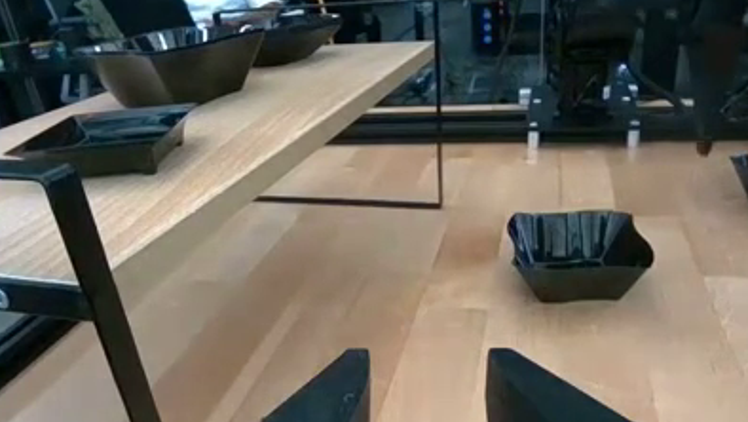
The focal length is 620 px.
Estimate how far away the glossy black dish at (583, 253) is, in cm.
39.1
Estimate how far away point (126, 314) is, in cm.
18.3
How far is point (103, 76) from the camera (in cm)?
35.2
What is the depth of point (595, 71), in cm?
66.4
